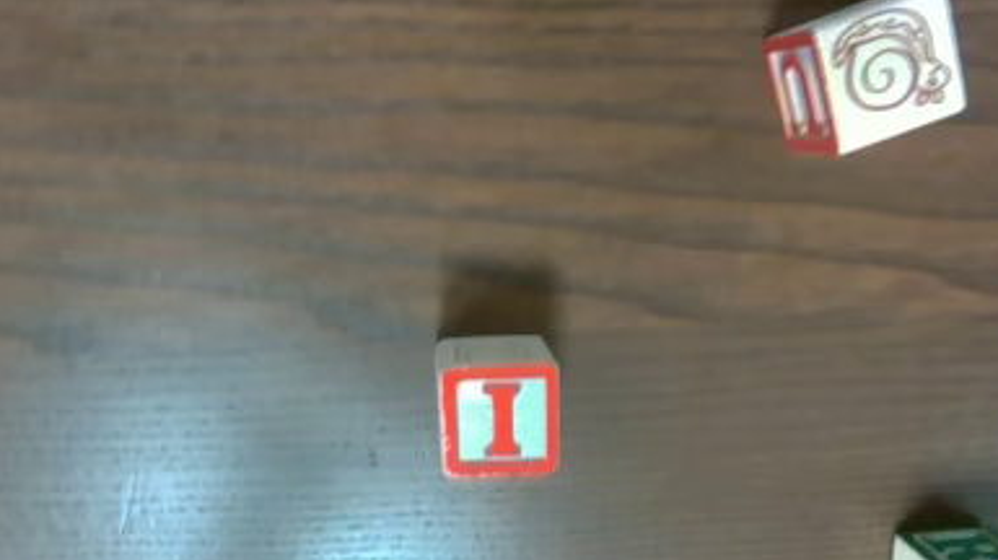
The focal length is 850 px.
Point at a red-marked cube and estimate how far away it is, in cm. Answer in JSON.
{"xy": [499, 369], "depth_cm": 21.2}
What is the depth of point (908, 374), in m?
0.244
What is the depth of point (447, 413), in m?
0.215
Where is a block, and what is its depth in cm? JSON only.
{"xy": [861, 66], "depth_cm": 19.1}
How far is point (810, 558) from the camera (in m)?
0.261
